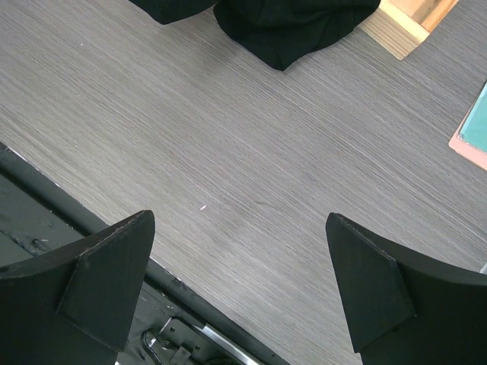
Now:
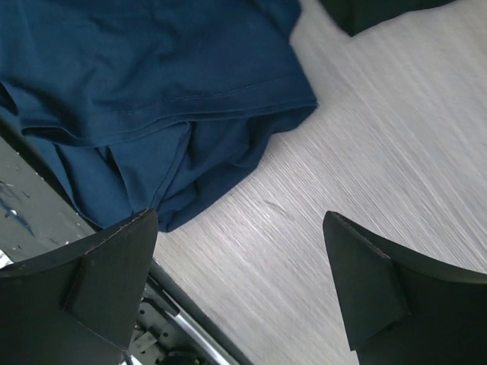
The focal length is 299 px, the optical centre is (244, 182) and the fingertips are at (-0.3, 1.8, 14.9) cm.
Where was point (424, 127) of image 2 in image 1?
[354, 119]
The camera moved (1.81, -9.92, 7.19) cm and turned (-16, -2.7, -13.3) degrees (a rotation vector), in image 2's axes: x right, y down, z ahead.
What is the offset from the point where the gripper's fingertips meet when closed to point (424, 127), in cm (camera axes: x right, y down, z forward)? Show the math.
In image 1: (354, 119)
Lens distortion: small
Corrected for the turn = (354, 119) rotated by (16, 2.7, 13.3) degrees = (405, 56)
Parallax in y = 56 - 127 = -71 px
Pixels from centre = 56 - 182 = -126 px
Depth = (focal length × move down - pixels from centre × move ahead) / parallax = (299 × (-9.92) - (-126) × 7.19) / (-71) = (-2966.08 - (-905.94)) / (-71) = -2060.14 / (-71) = 29.0 cm
Right of the camera ≈ 17.6 cm
Down from the camera ≈ -5.4 cm
Offset = (right, down, depth) - fingertips = (17.6, -5.4, 29.0) - (-0.3, 1.8, 14.9) = (17.9, -7.2, 14.1) cm
If I closed now, would that point be between the fingertips? no
